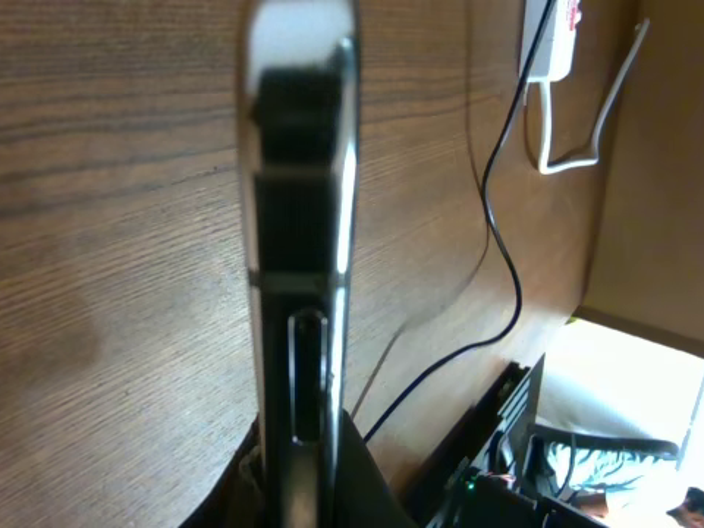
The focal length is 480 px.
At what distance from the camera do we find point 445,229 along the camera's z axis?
14.11 inches

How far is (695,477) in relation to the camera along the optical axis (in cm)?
218.1

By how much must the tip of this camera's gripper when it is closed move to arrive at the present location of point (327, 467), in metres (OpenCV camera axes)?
(0.006, -0.007, -0.032)

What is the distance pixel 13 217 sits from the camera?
13.3 cm

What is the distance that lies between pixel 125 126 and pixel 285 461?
13.5cm

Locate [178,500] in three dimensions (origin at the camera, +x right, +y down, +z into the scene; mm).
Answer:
(-78, 107, 207)

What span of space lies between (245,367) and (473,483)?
1.001 ft

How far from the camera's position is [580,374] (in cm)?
238.6

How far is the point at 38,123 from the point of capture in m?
0.133

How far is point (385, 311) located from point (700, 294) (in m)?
0.642

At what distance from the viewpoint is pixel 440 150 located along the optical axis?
0.328 meters

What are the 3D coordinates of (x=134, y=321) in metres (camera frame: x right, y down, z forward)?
(-0.081, 0.022, 0.171)

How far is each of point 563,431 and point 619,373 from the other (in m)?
0.372

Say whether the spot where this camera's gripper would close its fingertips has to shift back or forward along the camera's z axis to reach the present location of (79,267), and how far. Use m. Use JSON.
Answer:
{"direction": "forward", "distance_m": 0.057}

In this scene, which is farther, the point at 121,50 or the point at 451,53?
the point at 451,53

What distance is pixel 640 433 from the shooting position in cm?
226.2

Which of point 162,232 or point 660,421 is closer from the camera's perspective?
point 162,232

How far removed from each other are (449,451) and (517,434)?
12.7 centimetres

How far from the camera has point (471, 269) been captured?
1.365 ft

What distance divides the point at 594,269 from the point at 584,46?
41.1 centimetres

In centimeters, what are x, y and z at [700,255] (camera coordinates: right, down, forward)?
(49.8, -1.2, 72.0)

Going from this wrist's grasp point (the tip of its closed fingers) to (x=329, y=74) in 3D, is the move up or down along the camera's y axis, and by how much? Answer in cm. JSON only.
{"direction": "up", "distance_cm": 5.2}

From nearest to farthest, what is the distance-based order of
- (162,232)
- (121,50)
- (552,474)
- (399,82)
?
(121,50), (162,232), (399,82), (552,474)

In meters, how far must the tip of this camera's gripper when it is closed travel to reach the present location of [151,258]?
0.108

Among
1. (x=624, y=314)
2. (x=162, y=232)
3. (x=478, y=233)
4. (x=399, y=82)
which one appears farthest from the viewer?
(x=624, y=314)

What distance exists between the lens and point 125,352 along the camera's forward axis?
17.1 cm

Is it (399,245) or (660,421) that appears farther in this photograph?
(660,421)
